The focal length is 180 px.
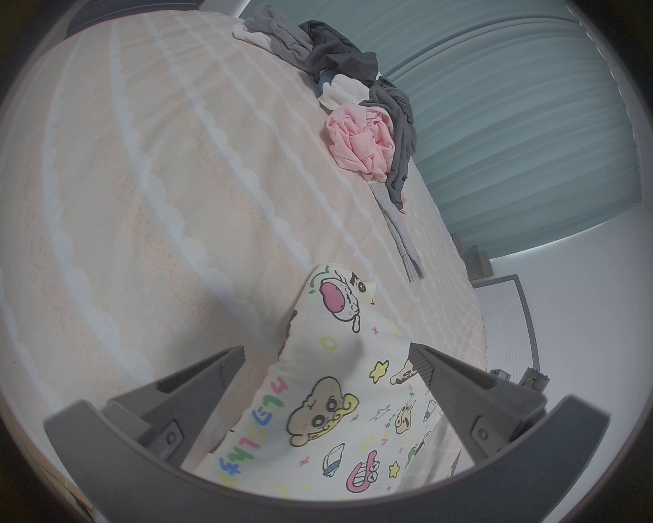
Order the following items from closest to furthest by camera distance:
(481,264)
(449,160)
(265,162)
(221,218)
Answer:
1. (221,218)
2. (265,162)
3. (449,160)
4. (481,264)

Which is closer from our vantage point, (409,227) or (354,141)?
(354,141)

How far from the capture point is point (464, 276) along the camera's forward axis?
2.874 feet

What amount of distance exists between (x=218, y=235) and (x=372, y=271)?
0.200 metres

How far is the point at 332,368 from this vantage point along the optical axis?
10.7 cm

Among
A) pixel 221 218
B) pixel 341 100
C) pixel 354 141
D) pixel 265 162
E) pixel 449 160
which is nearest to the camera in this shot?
pixel 221 218

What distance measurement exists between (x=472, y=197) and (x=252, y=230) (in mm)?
1601

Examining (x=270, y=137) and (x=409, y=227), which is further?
(x=409, y=227)

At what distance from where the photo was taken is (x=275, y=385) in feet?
0.285

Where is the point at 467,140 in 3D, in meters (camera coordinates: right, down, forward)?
(0.977, -0.835, 0.858)

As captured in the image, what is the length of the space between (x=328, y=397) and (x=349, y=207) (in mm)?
232

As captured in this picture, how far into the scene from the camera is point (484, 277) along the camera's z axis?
1.201 metres

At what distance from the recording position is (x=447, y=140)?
93.2cm

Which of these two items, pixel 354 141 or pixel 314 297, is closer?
pixel 314 297

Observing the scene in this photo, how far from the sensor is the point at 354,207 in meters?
0.264

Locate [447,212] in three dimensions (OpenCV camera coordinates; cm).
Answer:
(101.2, -40.4, 126.3)

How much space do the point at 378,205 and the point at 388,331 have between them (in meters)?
0.254

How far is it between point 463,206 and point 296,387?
1.634 meters

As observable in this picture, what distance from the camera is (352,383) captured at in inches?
4.40

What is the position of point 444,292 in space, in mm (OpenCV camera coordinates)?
(425, 111, 556)

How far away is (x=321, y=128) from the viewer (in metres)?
0.268

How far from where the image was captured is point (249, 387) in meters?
0.105

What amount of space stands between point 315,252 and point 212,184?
0.385ft
